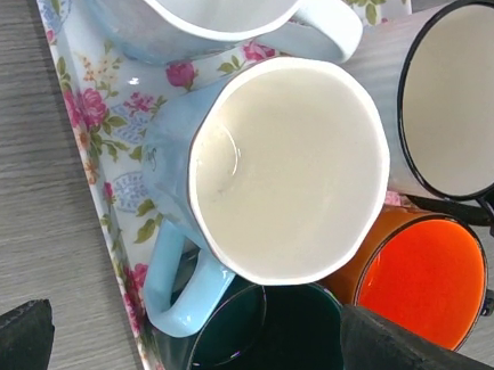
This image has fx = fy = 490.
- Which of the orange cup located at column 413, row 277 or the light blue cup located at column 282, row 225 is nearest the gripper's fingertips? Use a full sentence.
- In the comparison of the orange cup located at column 413, row 277 and the light blue cup located at column 282, row 225, the gripper's nearest is the light blue cup.
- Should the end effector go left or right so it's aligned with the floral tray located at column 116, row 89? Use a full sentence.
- The floral tray located at column 116, row 89 lies to the gripper's left.
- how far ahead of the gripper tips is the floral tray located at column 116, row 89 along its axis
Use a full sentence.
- Along where the gripper points, the separation between its tips and the floral tray located at column 116, row 89 is 0.150 m.
